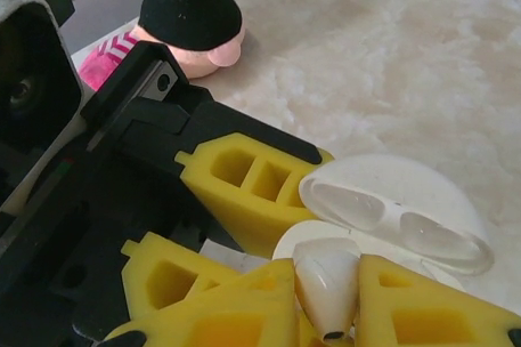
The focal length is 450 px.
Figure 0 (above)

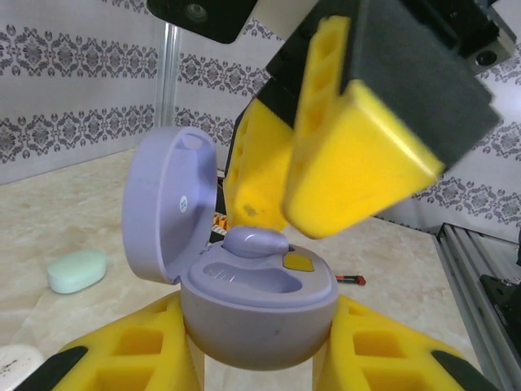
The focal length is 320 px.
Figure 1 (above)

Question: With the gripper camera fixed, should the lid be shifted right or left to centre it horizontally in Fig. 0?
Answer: left

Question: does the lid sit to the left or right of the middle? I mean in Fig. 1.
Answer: left

